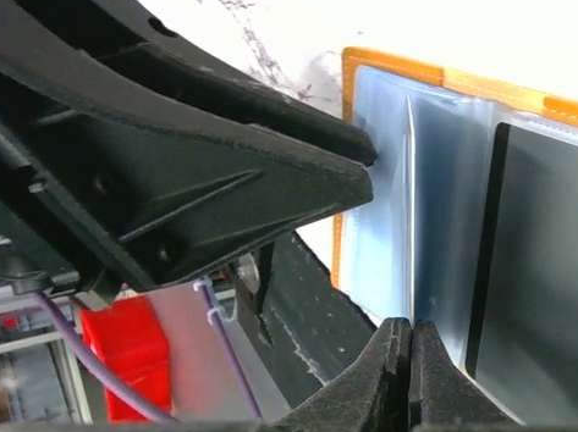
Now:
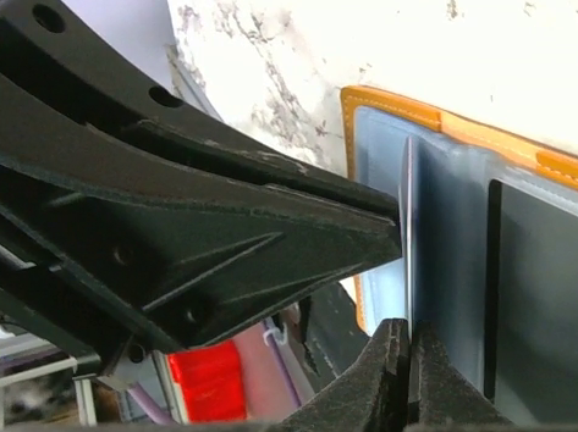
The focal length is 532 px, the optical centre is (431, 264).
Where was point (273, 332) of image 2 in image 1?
[217, 310]
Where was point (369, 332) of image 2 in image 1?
[346, 288]
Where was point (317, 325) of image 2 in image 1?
[276, 294]
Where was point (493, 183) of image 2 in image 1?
[500, 127]
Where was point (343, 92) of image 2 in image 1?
[345, 52]
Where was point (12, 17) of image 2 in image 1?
moved
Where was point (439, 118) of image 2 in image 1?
[442, 74]
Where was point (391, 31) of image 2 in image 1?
out of view
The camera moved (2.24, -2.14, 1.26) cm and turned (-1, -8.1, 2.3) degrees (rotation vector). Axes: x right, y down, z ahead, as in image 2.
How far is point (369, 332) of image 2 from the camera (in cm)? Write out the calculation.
Match in image 1: (346, 288)
Lens distortion: small
Corrected for the turn = (346, 288) rotated by (1, 8.1, -2.3) degrees = (423, 280)
Disparity in x = 423 - 369 = 54 px
Pixels from centre = 423 - 431 = -8 px
Depth = (focal length · move right - pixels from centre · move ahead) / disparity = (532 · 2.24 - (-8) · 1.26) / 54 = (1191.68 - (-10.08)) / 54 = 1201.76 / 54 = 22.3 cm
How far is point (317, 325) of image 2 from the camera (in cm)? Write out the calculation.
Match in image 1: (276, 294)
Lens distortion: small
Corrected for the turn = (276, 294) rotated by (1, 8.1, -2.3) degrees = (356, 288)
Disparity in x = 356 - 317 = 39 px
Pixels from centre = 356 - 431 = -75 px
Depth = (focal length · move right - pixels from centre · move ahead) / disparity = (532 · 2.24 - (-75) · 1.26) / 39 = (1191.68 - (-94.5)) / 39 = 1286.18 / 39 = 33.0 cm
